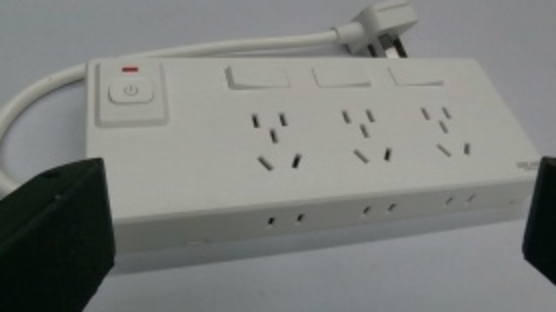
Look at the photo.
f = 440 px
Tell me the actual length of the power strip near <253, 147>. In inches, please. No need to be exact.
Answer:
8 in.
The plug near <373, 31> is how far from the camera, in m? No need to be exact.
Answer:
0.25 m.
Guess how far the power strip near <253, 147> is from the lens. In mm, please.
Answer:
183 mm.
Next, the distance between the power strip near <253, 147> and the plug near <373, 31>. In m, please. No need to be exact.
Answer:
0.11 m.
